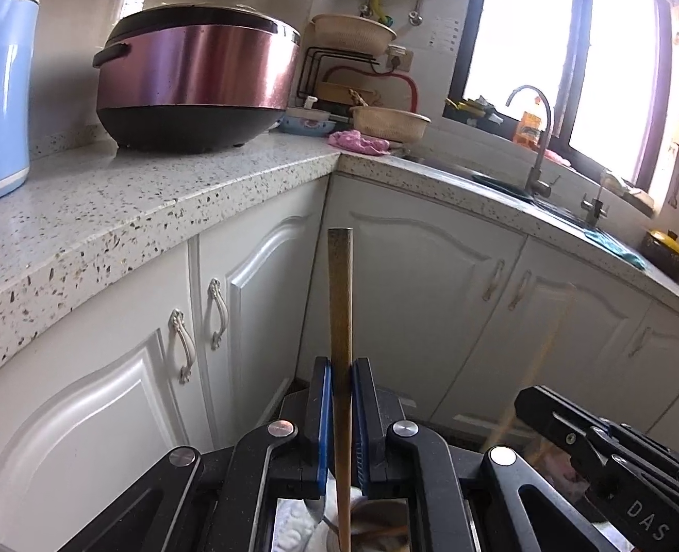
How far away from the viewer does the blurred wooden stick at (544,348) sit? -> about 0.695 metres
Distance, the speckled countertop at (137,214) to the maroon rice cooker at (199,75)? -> about 0.240 metres
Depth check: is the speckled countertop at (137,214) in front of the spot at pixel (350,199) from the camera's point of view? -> yes
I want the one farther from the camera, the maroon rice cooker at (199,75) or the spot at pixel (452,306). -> the spot at pixel (452,306)
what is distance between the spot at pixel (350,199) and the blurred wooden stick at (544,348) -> about 0.624 metres
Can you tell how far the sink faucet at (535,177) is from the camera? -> about 0.901 metres
